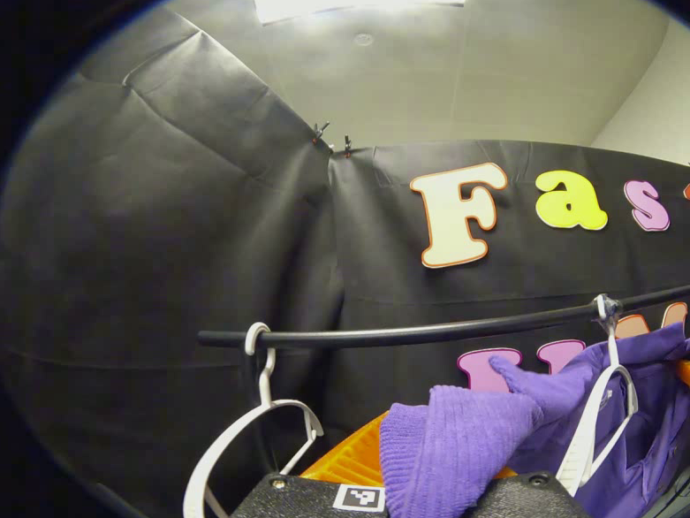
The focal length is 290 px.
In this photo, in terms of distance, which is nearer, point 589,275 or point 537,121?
point 589,275

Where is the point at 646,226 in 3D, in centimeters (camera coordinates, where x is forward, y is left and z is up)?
(47.2, -87.8, 14.2)

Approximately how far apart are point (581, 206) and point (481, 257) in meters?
0.370

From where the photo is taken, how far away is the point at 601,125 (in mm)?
1330

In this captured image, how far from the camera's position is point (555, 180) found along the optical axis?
632 millimetres

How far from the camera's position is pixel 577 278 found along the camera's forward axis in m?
0.514

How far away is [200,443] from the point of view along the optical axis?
25.9cm

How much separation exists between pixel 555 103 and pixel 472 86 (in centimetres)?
67.7

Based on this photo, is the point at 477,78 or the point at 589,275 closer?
the point at 589,275

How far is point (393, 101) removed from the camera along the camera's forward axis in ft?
5.557

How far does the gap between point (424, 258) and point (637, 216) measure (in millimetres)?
709

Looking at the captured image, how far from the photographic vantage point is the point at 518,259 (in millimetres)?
589

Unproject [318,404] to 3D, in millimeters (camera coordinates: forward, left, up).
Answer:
(574, 78, -375)

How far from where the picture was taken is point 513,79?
129.5 cm

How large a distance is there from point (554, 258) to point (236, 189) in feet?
2.395

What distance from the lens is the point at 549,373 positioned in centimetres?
46.9

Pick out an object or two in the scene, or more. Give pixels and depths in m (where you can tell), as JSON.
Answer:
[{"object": "purple ribbed garment", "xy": [460, 450]}, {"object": "empty white hanger", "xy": [243, 450]}, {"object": "black rail", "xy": [460, 331], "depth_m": 0.211}]
